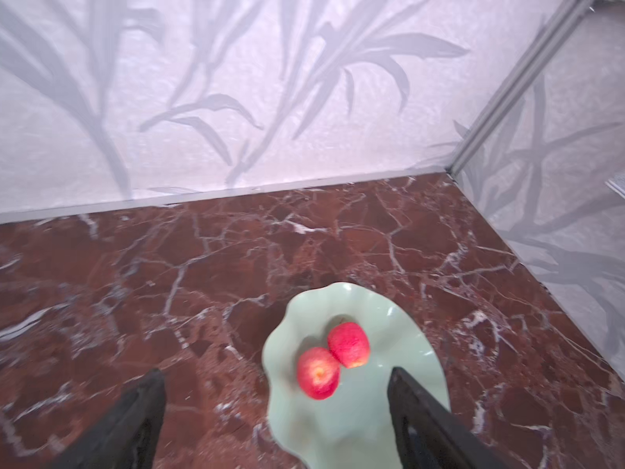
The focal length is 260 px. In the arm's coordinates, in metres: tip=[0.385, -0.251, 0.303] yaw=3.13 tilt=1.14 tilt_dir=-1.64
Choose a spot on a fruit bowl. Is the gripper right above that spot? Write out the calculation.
Fruit bowl: at (338, 432)
Going straight down, the gripper lands at: (242, 436)
Gap right in the picture ≈ 0.120 m
Gap up in the picture ≈ 0.003 m
Picture right, in the arm's axes = (cos(yaw), sin(yaw)) = (cos(3.13), sin(3.13)) = (-1.000, 0.012)
Picture up, in the arm's axes = (-sin(yaw), cos(yaw)) = (-0.012, -1.000)
Move = gap right · picture right + gap up · picture up = 0.120 · (-1.000, 0.012) + 0.003 · (-0.012, -1.000) = (-0.120, -0.002) m
Target = tip + move = (0.385, -0.251) + (-0.120, -0.002) = (0.265, -0.253) m
Length of the move = √((-0.120)² + (-0.002)²) = 0.120 m
Lined up (within 0.02 m)? 0.120 ≥ 0.02, so no
